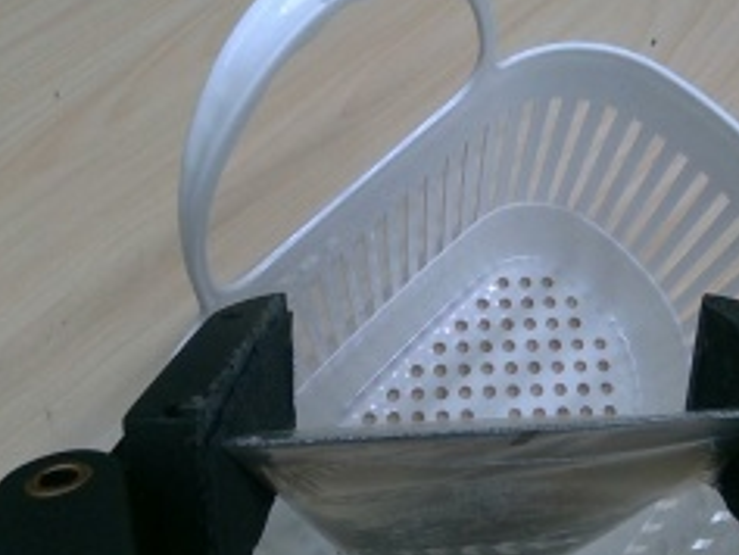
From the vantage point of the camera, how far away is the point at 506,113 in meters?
0.187

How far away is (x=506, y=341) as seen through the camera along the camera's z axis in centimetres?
24.7

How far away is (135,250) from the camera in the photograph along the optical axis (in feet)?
0.900

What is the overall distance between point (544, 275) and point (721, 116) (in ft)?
0.336

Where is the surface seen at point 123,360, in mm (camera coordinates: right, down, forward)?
(-89, 30, 255)

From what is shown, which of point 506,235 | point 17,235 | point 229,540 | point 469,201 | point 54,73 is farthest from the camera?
point 54,73

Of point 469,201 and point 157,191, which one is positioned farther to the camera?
point 157,191

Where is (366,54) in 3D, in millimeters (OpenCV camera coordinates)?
(0, -102, 315)

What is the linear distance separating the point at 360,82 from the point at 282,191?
0.065 m

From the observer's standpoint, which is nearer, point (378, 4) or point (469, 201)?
point (469, 201)

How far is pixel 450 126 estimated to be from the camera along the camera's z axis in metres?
0.175

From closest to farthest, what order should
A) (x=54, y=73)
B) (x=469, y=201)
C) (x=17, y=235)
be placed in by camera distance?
1. (x=469, y=201)
2. (x=17, y=235)
3. (x=54, y=73)

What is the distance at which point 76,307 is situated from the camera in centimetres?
26.5

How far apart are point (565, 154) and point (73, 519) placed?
178 millimetres

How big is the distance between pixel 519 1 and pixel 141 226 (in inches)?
7.99

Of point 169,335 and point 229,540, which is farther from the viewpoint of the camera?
point 169,335

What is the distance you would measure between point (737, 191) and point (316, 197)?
0.540 ft

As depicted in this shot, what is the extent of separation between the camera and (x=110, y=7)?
33.2cm

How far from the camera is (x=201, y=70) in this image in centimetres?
31.4

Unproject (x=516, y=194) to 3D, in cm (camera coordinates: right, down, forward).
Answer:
(5.0, -2.8, 22.7)

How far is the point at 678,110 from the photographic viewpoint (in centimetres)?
17.4

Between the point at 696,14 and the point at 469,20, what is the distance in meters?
0.111

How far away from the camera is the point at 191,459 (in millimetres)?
71
